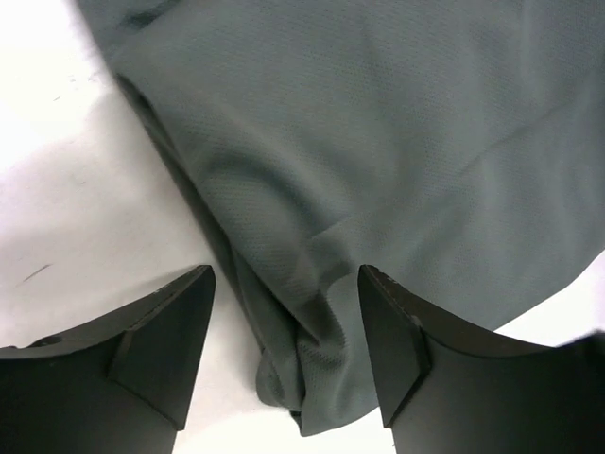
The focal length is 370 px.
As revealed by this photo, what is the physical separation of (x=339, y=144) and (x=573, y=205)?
154mm

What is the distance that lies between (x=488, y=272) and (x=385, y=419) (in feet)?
0.394

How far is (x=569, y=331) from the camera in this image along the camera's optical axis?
26.4 centimetres

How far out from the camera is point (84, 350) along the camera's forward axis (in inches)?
2.55

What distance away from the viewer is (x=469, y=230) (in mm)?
182

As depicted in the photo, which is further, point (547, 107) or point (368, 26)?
point (547, 107)

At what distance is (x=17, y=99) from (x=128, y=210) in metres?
0.047

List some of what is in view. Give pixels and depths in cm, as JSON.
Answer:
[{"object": "grey cloth", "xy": [311, 350], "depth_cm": 15.7}]

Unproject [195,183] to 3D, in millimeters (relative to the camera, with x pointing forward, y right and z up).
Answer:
(129, -35, 17)

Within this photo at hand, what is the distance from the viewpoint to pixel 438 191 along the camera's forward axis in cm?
17.0

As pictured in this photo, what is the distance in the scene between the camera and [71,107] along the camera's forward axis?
11.9 cm

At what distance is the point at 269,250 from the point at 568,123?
6.85 inches

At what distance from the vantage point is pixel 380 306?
0.108 metres

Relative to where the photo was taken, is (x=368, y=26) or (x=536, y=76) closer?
(x=368, y=26)

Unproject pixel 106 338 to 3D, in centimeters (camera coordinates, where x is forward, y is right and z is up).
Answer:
(7.5, -3.9, -2.2)

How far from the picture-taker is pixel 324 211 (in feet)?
0.494

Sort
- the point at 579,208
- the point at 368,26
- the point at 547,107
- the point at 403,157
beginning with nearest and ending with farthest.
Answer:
the point at 368,26 → the point at 403,157 → the point at 547,107 → the point at 579,208

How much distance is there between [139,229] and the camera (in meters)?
0.138
